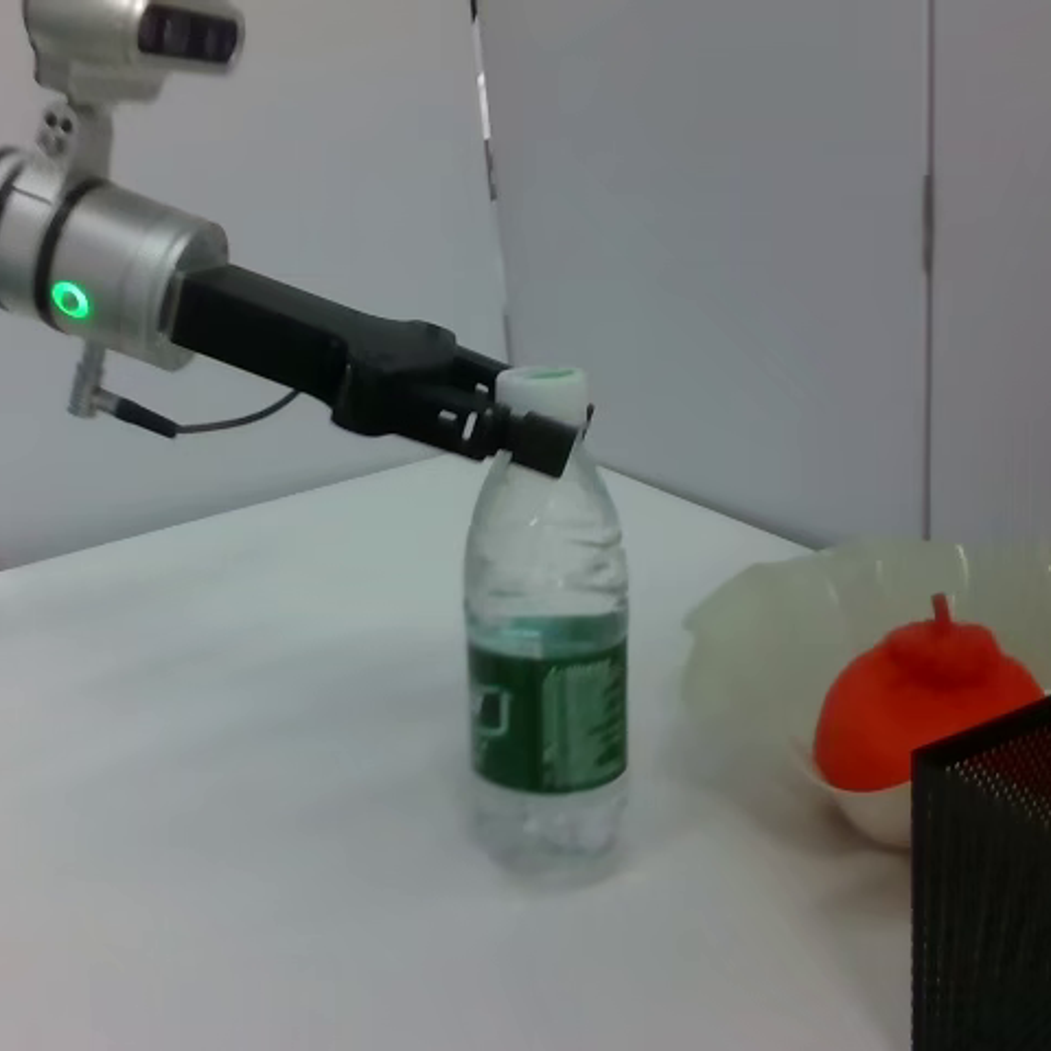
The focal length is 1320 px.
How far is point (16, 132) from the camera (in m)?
0.84
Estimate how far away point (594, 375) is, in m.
0.93
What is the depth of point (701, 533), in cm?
81.6
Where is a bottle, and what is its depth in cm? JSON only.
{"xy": [546, 563], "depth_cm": 48.2}
